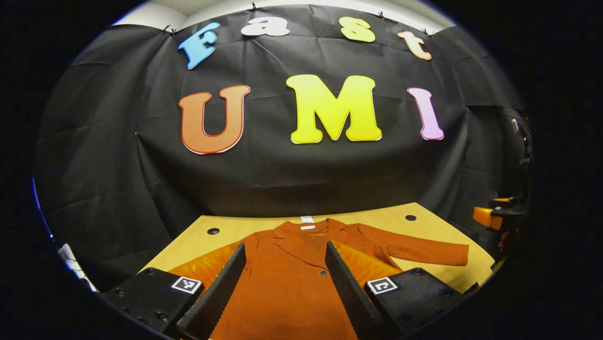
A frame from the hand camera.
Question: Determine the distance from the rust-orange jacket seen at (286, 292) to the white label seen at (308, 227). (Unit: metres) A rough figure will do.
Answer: 0.34 metres.

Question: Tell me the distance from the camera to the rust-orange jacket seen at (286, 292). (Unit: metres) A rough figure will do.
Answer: 0.29 metres.

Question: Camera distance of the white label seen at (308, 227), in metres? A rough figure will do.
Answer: 0.62 metres.

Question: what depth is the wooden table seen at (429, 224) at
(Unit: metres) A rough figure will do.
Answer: 0.52 metres.

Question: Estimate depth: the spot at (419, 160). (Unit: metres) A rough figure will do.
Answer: 0.64 metres.

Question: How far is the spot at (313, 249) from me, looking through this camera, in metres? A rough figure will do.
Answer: 0.46 metres.

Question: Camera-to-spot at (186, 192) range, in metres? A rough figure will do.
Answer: 0.64 metres.

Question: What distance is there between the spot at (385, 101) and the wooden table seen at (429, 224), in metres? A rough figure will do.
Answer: 0.60 metres.

